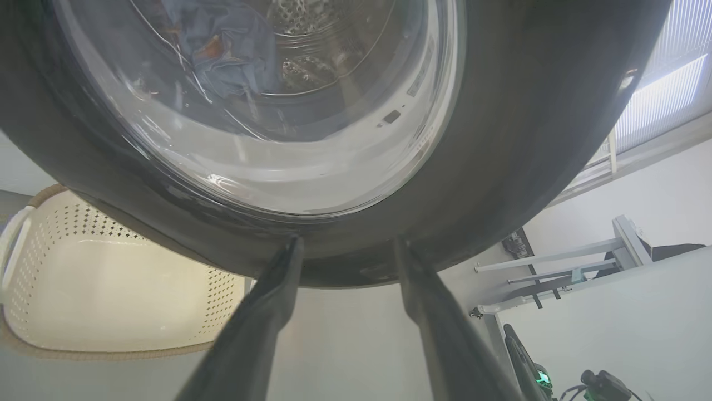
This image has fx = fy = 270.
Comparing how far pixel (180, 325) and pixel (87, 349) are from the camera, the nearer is pixel (87, 349).
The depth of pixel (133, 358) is 15.3 inches.
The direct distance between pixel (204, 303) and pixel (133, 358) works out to 4.7 inches.
